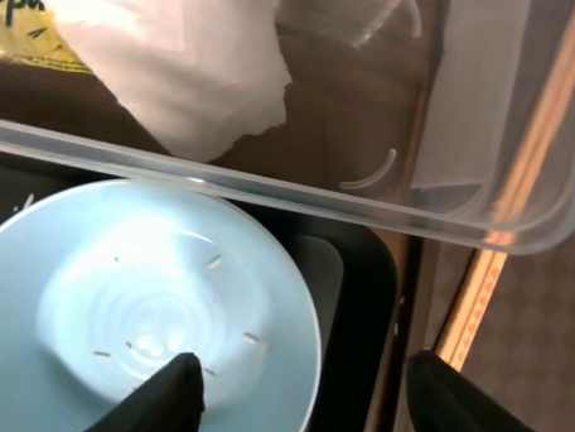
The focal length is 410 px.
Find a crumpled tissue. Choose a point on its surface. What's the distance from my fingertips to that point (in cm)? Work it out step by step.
Where the fingertips would meet: at (301, 373), depth ≈ 9.5 cm
Crumpled tissue: at (189, 76), depth ≈ 15.5 cm
Forward = object depth - fingertip depth = 15.5 - 9.5 = 6.0 cm
Right of the fingertips ≈ -4.3 cm
Down from the fingertips ≈ -9.1 cm
Distance = sqrt(forward^2 + right^2 + down^2) = sqrt(6.0^2 + (-4.3)^2 + (-9.1)^2) = 11.7 cm
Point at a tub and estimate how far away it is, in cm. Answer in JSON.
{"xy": [505, 201], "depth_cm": 11.5}
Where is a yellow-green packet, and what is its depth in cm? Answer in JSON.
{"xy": [1, 25], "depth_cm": 15.3}
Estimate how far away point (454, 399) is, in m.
0.069
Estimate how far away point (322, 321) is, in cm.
18.8
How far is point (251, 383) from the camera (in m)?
0.174
